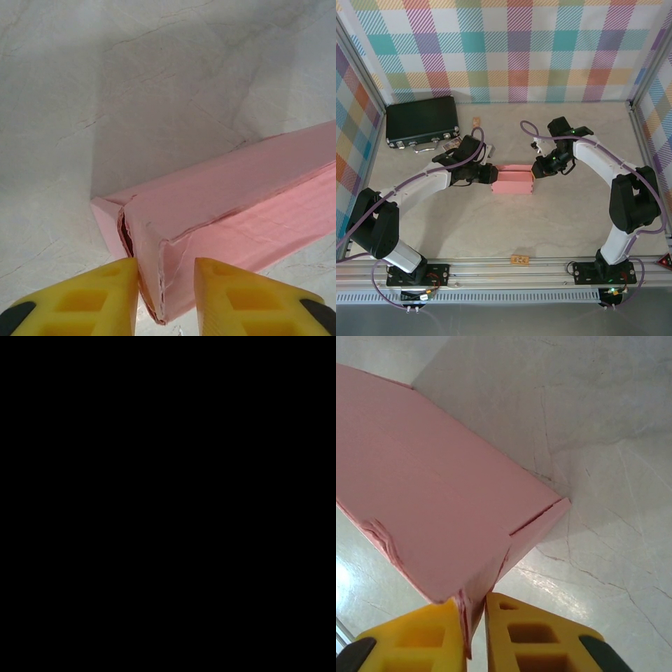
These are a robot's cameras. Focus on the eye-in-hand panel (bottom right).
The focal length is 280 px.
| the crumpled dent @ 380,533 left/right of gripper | left |
